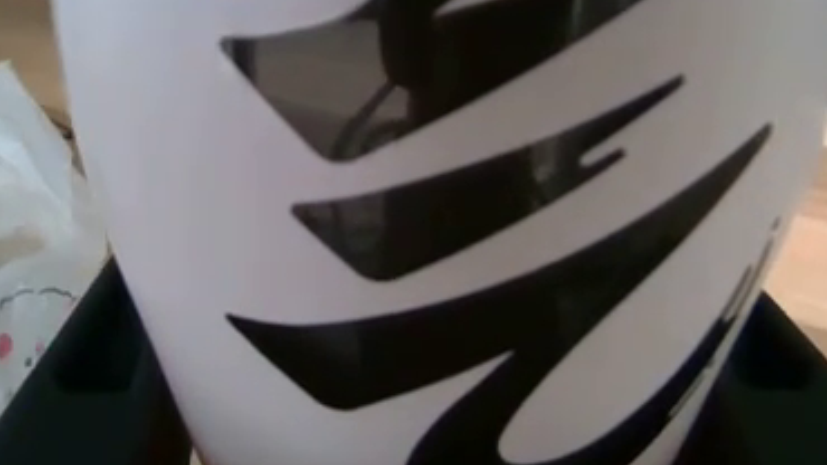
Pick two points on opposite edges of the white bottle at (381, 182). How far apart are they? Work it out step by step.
Real size ≈ 6.4 cm
Edge pixels: (92, 182), (808, 182)
Size in the image = 808 - 92 = 716 px
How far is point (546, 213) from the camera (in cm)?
5.7
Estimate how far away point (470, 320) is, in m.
0.062
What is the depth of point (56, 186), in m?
0.392
